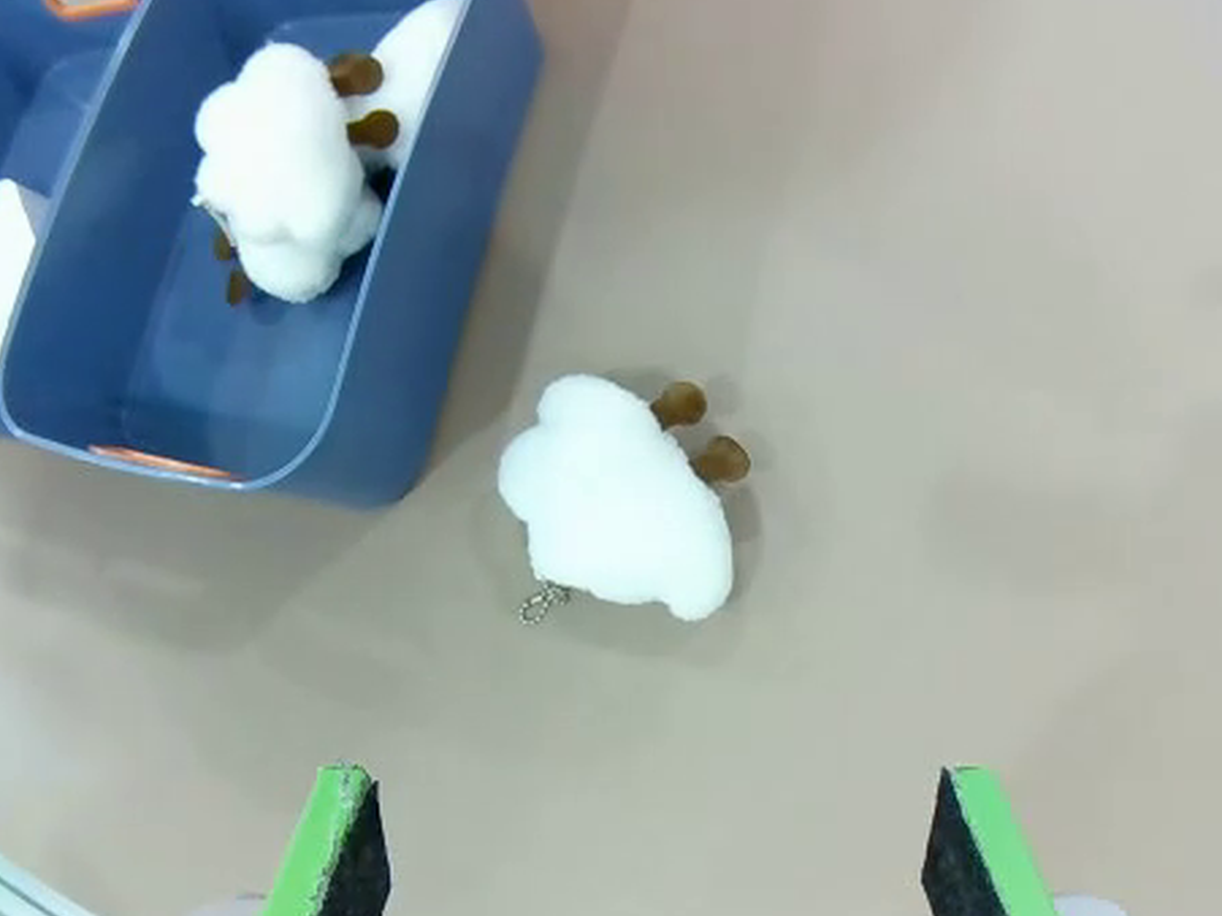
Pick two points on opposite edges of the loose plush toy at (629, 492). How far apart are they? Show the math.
Actual size ≈ 8.9 cm
Endpoints: (500, 474), (723, 506)
Size in pixels = sqrt((723 - 500)^2 + (506 - 474)^2) = 225 px
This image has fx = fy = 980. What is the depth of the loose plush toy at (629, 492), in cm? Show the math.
Distance = focal length * actual size / size in pixels = 980 * 8.9 / 225 = 38.8 cm
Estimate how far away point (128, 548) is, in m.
0.471
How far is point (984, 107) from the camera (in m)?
0.394
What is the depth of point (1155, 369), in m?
0.362
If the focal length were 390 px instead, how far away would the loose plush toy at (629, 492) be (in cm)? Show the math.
Distance = focal length * actual size / size in pixels = 390 * 8.9 / 225 = 15.4 cm
